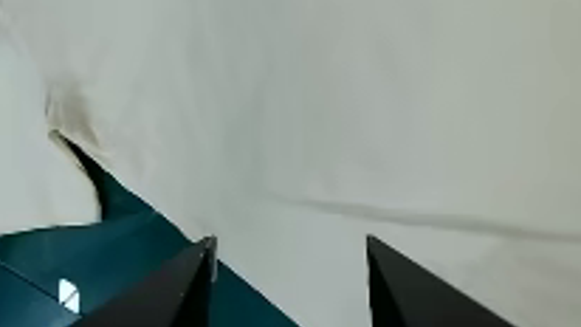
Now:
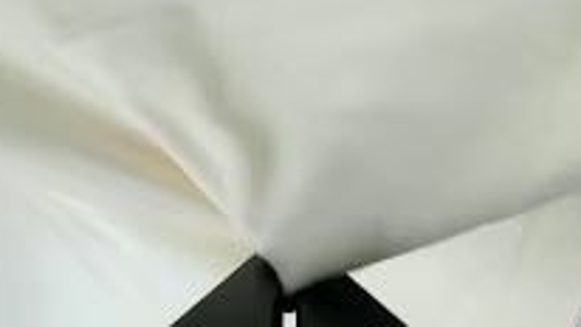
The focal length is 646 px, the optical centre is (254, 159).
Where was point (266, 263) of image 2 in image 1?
on the gripper
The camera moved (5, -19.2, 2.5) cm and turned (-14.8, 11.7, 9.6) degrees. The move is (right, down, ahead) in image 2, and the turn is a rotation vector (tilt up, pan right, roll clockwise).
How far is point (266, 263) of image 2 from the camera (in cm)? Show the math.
Match in image 1: it moves with the camera, so can't triangulate
Depth by eye ≈ 14.8 cm
